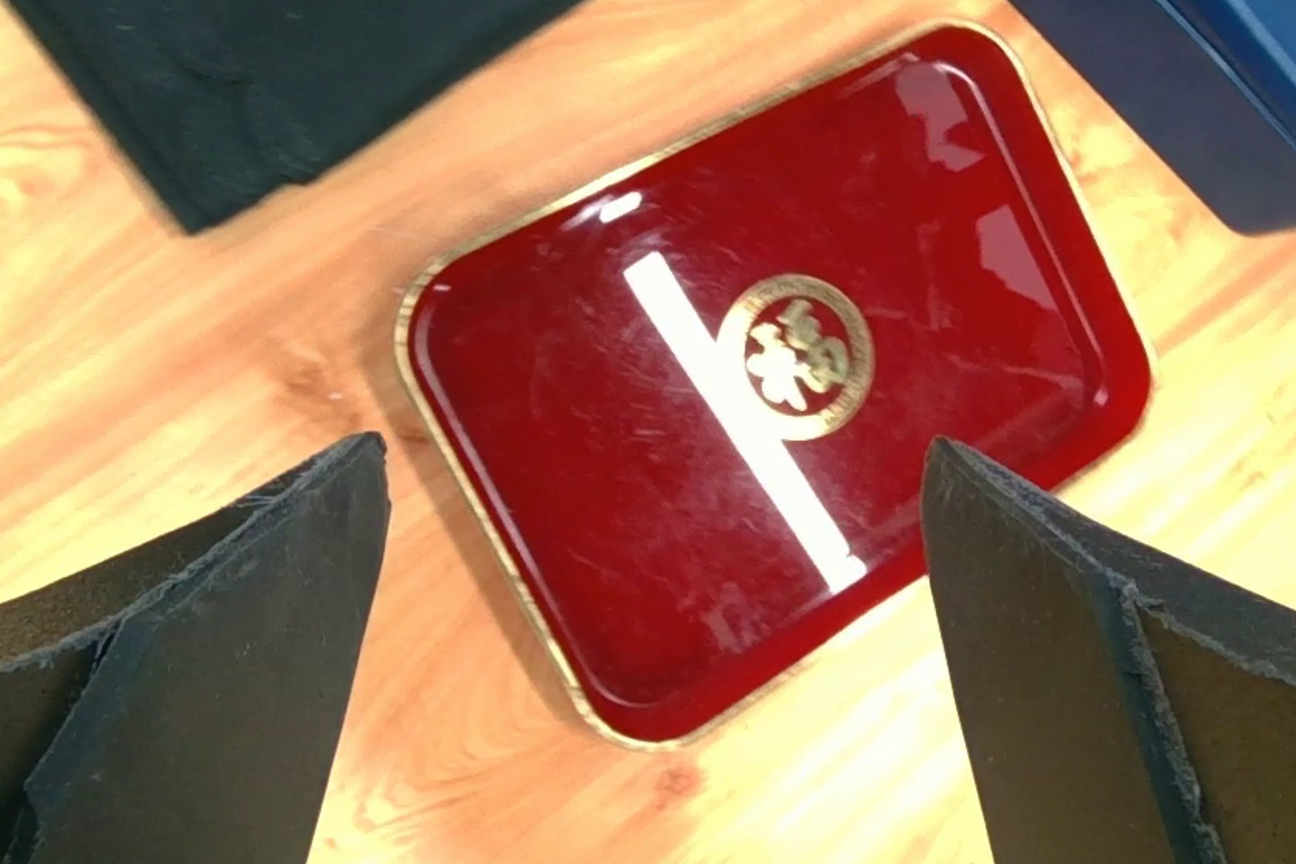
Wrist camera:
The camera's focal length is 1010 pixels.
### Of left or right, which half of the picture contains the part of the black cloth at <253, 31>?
left

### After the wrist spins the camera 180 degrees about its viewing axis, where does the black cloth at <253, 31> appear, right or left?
right

